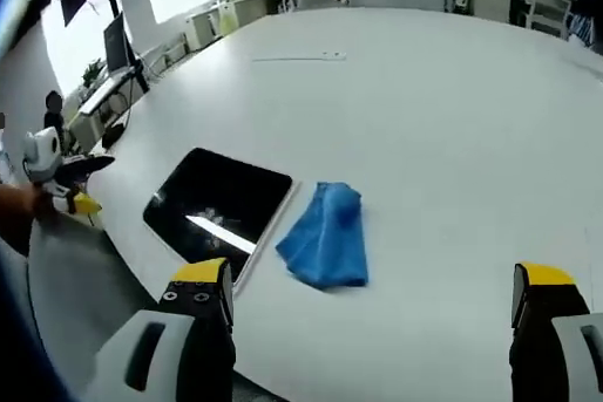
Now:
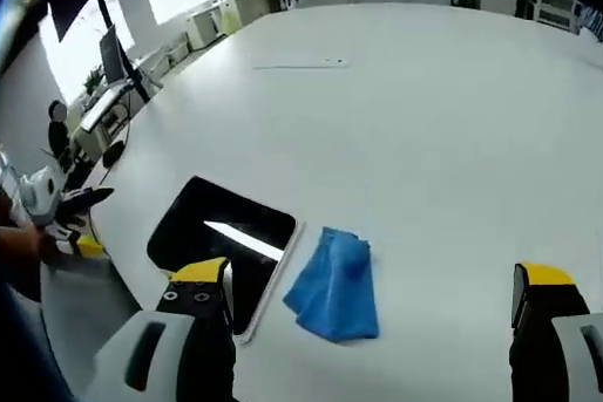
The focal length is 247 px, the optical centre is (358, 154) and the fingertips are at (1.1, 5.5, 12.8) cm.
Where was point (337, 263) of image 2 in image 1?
[329, 209]
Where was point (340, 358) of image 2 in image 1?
[330, 307]
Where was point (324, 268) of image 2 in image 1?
[317, 219]
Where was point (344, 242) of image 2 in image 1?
[336, 190]
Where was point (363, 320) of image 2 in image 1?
[352, 265]
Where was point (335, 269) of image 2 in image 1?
[327, 216]
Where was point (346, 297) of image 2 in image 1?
[337, 243]
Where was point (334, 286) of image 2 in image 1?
[326, 233]
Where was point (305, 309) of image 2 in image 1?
[296, 256]
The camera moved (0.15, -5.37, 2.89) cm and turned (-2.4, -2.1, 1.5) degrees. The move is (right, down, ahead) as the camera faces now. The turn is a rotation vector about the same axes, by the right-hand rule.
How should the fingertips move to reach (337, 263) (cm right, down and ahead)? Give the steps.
Same point in image 1: (329, 209)
Lens distortion: too large to triangulate
Estimated depth ≈ 20.9 cm
Right of the camera ≈ -2.0 cm
Down from the camera ≈ 9.9 cm
From the fingertips = (right, down, depth) - fingertips = (-2.0, 9.9, 20.9) - (1.1, 5.5, 12.8) = (-3.1, 4.4, 8.1) cm
Is that point where the fingertips would close? no
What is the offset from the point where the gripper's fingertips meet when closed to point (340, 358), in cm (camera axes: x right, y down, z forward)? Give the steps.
Same point in image 1: (330, 307)
Lens distortion: too large to triangulate
Estimated depth ≈ 16.5 cm
Right of the camera ≈ -1.6 cm
Down from the camera ≈ 18.3 cm
From the fingertips = (right, down, depth) - fingertips = (-1.6, 18.3, 16.5) - (1.1, 5.5, 12.8) = (-2.7, 12.8, 3.7) cm
Is that point where the fingertips would close? no
